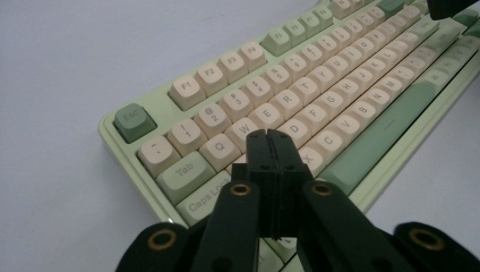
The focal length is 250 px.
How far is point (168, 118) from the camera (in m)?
0.153
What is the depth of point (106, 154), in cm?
16.9
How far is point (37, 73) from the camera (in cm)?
21.1
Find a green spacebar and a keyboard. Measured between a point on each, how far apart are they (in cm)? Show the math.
Green spacebar: pixel (352, 164), depth ≈ 14.0 cm
Keyboard: pixel (350, 78), depth ≈ 18.0 cm
Gap in the image plane ≈ 6.1 cm
Depth gap = 18.0 - 14.0 = 4.0 cm
Straight-line distance = √(gap in the image plane² + depth gap²) = √(6.1² + 4.0²) = 7.3 cm
